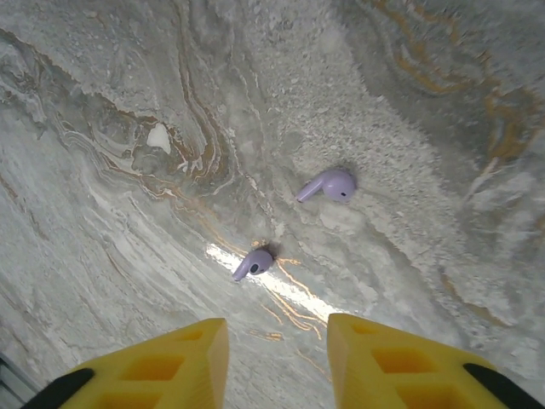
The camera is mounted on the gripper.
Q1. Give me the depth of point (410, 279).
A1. It's roughly 6.7 inches from the lens.

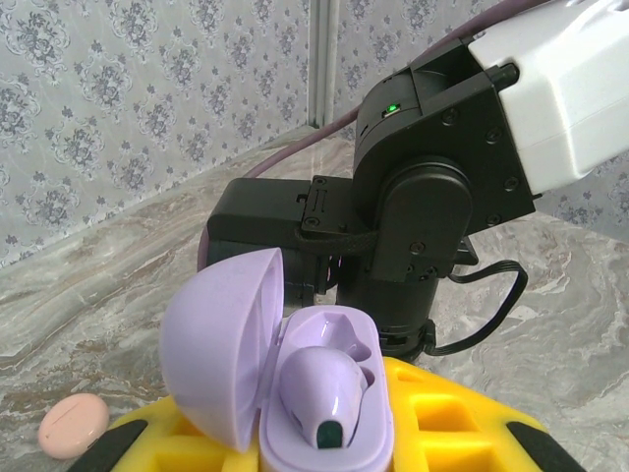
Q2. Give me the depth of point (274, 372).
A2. It's roughly 2.6 inches from the lens.

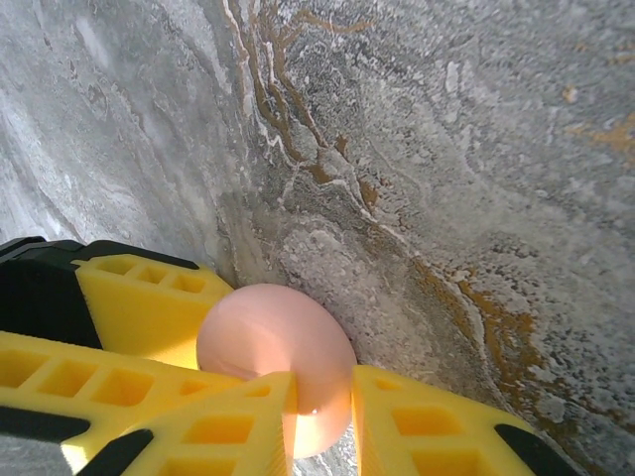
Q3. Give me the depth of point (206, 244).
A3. It's roughly 5.7 inches from the lens.

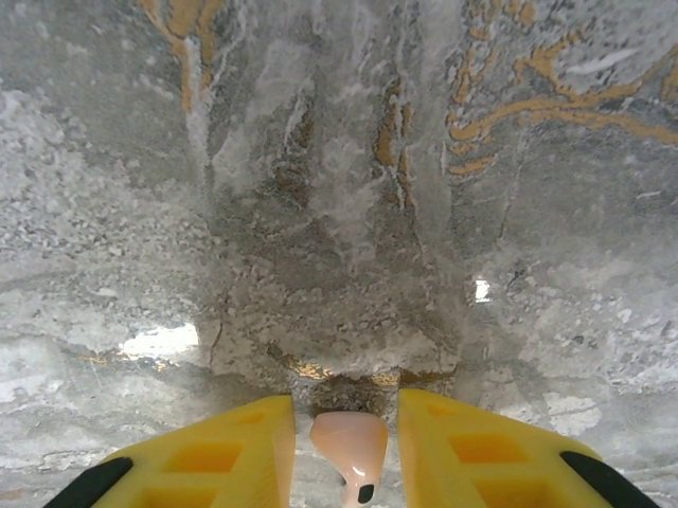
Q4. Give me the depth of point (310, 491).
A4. It's roughly 4.1 inches from the lens.

